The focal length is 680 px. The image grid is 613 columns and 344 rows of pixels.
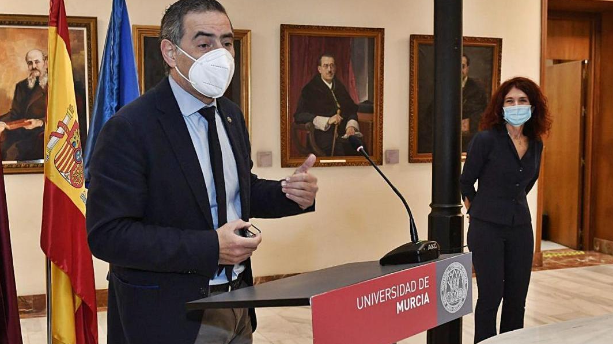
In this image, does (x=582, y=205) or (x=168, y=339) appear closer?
(x=168, y=339)

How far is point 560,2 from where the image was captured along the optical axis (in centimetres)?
748

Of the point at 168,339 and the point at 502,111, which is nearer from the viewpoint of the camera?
the point at 168,339

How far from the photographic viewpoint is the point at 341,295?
1.38 m

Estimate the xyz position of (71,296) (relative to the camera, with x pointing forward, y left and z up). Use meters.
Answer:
(3.60, 1.23, -0.66)

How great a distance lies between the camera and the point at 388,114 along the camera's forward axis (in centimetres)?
655

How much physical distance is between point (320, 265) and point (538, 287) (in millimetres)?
2113

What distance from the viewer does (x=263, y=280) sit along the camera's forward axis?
6238 millimetres

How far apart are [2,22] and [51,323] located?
291cm

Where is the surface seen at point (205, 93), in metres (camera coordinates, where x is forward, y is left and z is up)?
(2.06, 0.30, 0.24)

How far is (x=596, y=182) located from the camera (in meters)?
8.23

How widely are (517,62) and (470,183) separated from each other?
321 cm

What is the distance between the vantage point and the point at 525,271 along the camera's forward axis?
4.05 meters

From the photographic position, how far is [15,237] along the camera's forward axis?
5506mm

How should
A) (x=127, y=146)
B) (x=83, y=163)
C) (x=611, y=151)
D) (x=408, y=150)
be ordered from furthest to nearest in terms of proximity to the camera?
(x=611, y=151)
(x=408, y=150)
(x=83, y=163)
(x=127, y=146)

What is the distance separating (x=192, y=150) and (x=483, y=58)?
544 cm

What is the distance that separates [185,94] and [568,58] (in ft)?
23.3

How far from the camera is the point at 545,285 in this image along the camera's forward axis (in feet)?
21.7

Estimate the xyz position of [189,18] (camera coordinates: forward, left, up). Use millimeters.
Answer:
(2041, 347, 456)

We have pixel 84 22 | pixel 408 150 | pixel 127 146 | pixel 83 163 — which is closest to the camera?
pixel 127 146

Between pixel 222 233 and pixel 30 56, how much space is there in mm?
4249

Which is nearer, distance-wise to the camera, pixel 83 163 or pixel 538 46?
pixel 83 163

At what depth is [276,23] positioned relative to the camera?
20.2 ft
